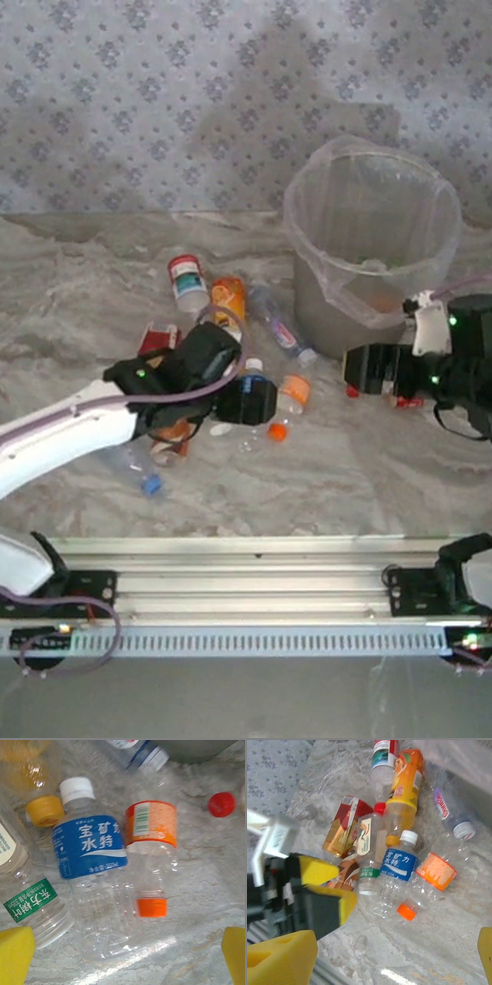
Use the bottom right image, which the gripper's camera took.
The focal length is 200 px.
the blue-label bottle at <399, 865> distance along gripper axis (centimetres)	23.1
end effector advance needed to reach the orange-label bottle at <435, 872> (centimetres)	19.8
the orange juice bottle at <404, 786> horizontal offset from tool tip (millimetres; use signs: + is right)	19
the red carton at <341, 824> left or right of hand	left
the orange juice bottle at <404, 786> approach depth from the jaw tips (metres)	0.339
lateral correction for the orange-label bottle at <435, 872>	right
